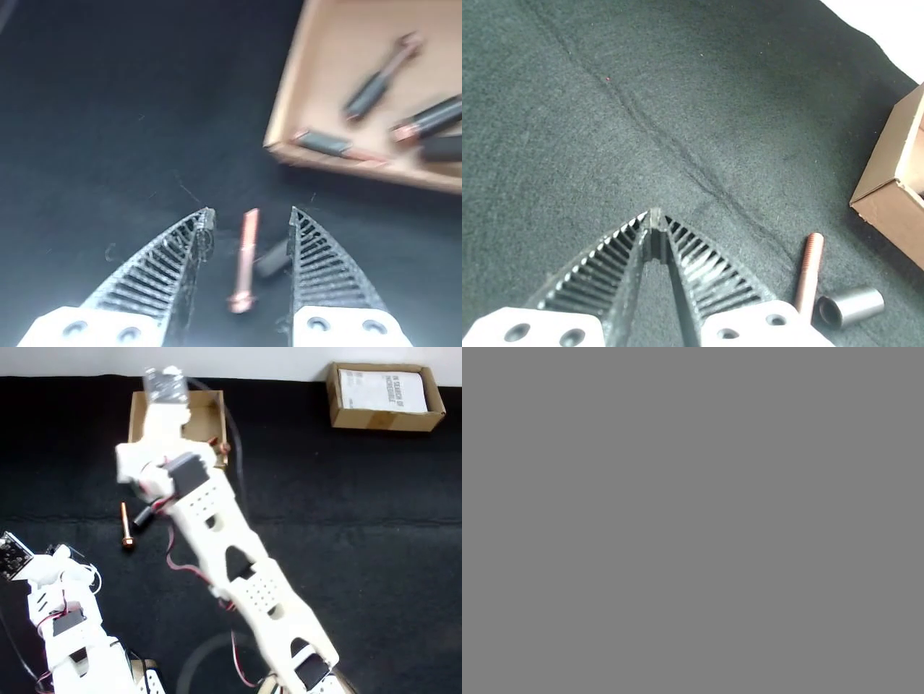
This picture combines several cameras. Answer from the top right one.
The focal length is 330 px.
Prompt: depth from camera for point x=797, y=168
(Unit: millimeters) Tell me briefly.
Response: About 216mm from the camera.

Prompt: depth from camera for the bolt at x=808, y=269
(Unit: millimeters) Tell me briefly.
Response: About 173mm from the camera.

Prompt: depth from camera for the sleeve at x=852, y=307
(Unit: millimeters) Tell me briefly.
Response: About 169mm from the camera.

Prompt: depth from camera for point x=595, y=99
(Unit: millimeters) Tell me briefly.
Response: About 185mm from the camera.

Prompt: depth from camera for point x=878, y=145
(Unit: millimeters) Tell me briefly.
Response: About 250mm from the camera.

Prompt: depth from camera for point x=501, y=185
(Unit: millimeters) Tell me briefly.
Response: About 146mm from the camera.

Prompt: point x=795, y=321 vs point x=768, y=171, which is further away
Answer in a sentence.
Response: Point x=768, y=171 is further away.

